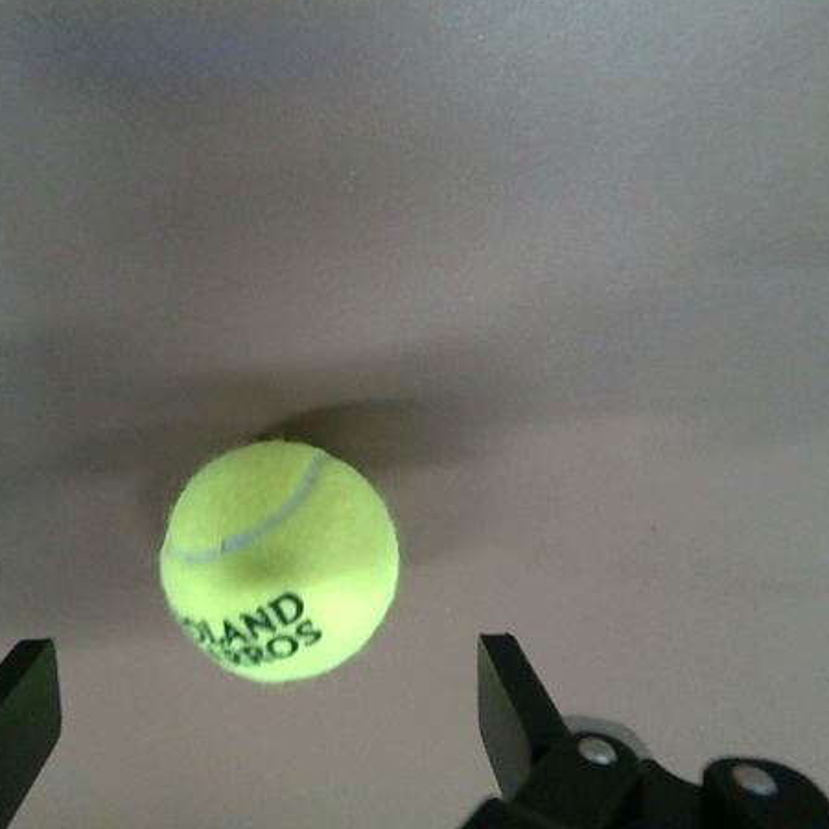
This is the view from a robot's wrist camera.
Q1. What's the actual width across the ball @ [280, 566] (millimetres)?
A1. 65 mm

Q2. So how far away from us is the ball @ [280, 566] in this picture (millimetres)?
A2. 180 mm

